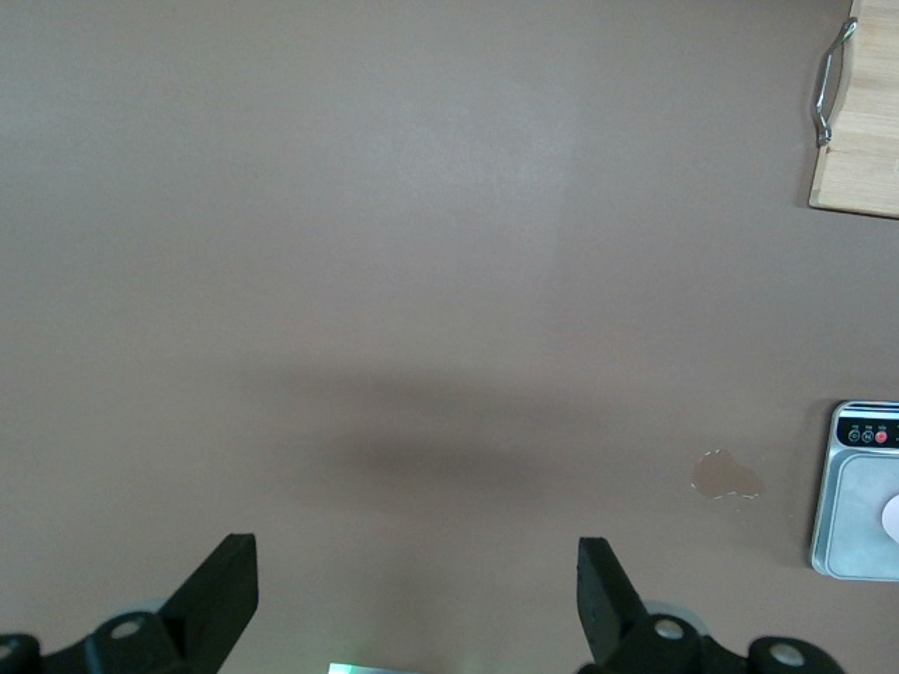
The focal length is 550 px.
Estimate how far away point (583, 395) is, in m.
0.594
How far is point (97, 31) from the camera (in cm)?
53.3
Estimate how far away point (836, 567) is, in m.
0.589
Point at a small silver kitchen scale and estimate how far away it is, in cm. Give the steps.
Location: (857, 523)
Edge pixels: (854, 402), (854, 579)
Size in pixels = 579 - 402 = 177 px
Real size ≈ 19.5 cm
Distance from the camera = focal length * real size / size in pixels = 550 * 19.5 / 177 = 60.6 cm
